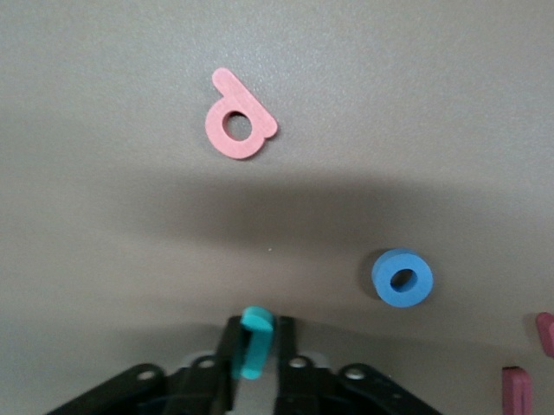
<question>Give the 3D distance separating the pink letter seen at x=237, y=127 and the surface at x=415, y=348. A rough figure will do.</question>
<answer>~130 millimetres.</answer>
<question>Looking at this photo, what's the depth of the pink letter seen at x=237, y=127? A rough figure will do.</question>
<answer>~138 millimetres.</answer>
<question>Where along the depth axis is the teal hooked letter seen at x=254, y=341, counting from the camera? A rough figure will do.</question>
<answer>~151 millimetres.</answer>
